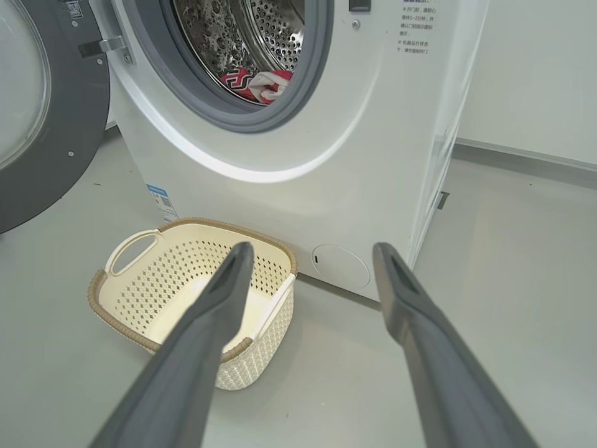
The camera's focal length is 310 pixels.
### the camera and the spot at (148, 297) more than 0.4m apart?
yes

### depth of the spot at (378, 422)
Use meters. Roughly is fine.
0.40m

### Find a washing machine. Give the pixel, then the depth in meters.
(276, 205), 0.51m

